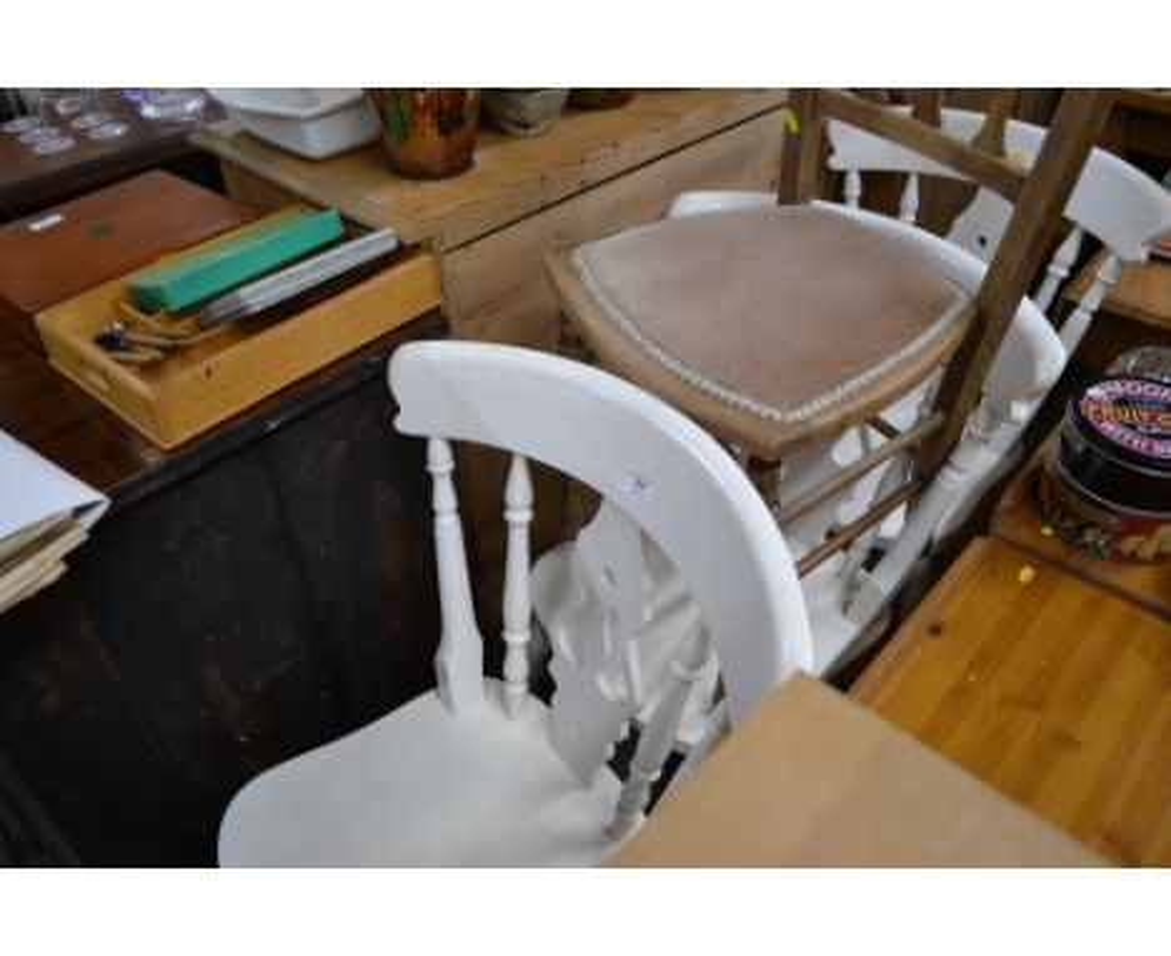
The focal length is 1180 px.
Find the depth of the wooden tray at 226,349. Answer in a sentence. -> From the viewpoint of this photo, the wooden tray at 226,349 is 1.165 metres away.
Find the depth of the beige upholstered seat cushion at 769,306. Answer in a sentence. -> From the viewpoint of this photo, the beige upholstered seat cushion at 769,306 is 1.197 metres away.
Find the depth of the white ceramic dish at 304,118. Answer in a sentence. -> From the viewpoint of this photo, the white ceramic dish at 304,118 is 1.280 metres away.
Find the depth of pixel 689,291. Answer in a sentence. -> From the viewpoint of this photo, pixel 689,291 is 1.219 metres away.
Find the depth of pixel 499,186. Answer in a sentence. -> From the viewpoint of this photo, pixel 499,186 is 1.304 metres away.
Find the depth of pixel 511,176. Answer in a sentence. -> From the viewpoint of this photo, pixel 511,176 is 1.321 metres away.
